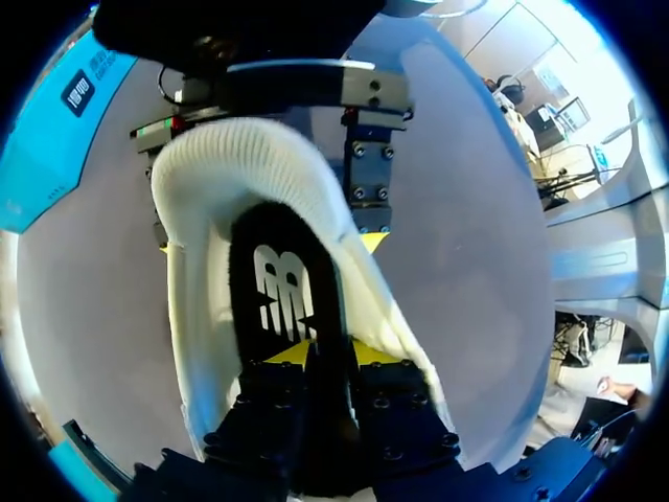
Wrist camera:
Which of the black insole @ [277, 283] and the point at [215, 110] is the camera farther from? The more distant is the black insole @ [277, 283].
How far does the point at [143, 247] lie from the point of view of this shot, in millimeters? I'd estimate 129mm.
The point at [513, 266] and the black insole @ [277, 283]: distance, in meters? Roughly 0.256m.
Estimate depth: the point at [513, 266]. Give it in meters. Somewhere near 0.196m.
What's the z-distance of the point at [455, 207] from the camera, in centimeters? I'd say 18.5cm.
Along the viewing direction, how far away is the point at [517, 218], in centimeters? Around 20.8cm.
